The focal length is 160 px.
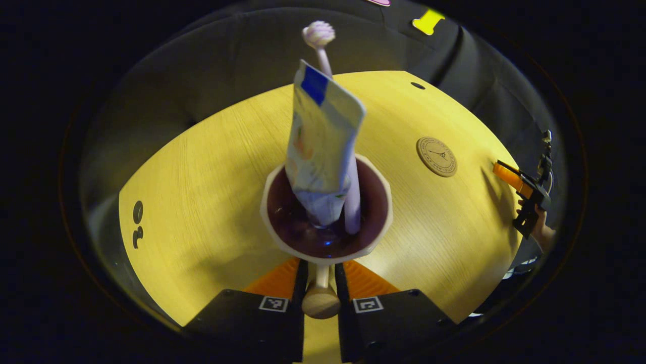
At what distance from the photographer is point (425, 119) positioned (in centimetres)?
27.5

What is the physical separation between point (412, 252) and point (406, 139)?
20.2 centimetres

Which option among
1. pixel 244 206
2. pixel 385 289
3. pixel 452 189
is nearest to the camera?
pixel 385 289

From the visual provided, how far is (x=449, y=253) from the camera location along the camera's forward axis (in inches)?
6.24

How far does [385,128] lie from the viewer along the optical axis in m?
0.246

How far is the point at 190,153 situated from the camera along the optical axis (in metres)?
0.208

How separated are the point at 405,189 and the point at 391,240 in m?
0.080

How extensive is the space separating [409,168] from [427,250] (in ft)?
0.447

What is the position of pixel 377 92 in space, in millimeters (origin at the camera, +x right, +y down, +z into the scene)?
(129, -247, 302)

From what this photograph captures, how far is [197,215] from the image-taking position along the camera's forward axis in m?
0.167

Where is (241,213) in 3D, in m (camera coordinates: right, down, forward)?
(-0.098, 0.038, 0.176)

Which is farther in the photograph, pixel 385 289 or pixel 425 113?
pixel 425 113

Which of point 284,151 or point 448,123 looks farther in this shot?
point 448,123

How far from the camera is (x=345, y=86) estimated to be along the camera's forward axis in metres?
0.301

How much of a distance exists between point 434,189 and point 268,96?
36.3cm

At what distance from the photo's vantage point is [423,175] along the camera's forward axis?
8.29 inches

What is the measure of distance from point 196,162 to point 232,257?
17.8 cm

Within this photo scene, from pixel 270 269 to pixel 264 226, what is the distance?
2.25 inches

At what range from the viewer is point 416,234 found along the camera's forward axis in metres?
0.173

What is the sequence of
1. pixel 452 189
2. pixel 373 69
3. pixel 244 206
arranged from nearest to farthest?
pixel 244 206
pixel 452 189
pixel 373 69

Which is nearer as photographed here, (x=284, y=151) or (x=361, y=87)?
(x=284, y=151)

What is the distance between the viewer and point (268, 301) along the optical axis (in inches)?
2.42

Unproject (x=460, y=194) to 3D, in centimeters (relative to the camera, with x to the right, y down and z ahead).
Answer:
(23.3, 1.8, 20.0)
